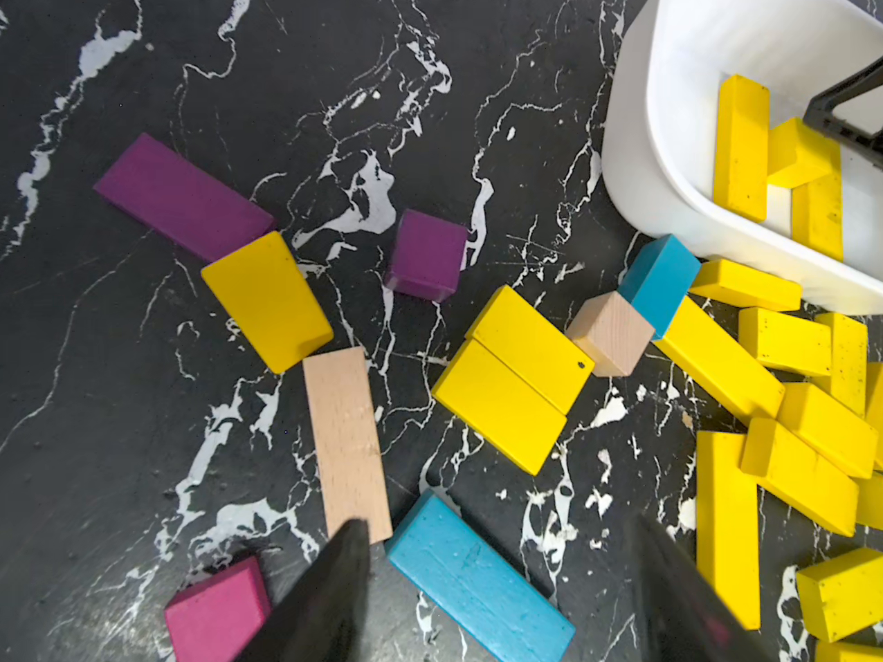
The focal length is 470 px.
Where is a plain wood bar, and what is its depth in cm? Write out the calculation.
Pixel: (344, 444)
Edges: (316, 453), (378, 443)
Size in the image = sqrt((378 - 316)^2 + (453 - 443)^2) = 63 px
True size ≈ 2.5 cm
Depth = focal length * true size / size in the image = 470 * 2.5 / 63 = 18.7 cm
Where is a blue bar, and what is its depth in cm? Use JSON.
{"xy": [479, 590], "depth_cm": 19.8}
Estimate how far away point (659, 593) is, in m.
0.080
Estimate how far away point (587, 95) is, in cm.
28.3
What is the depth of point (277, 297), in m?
0.184
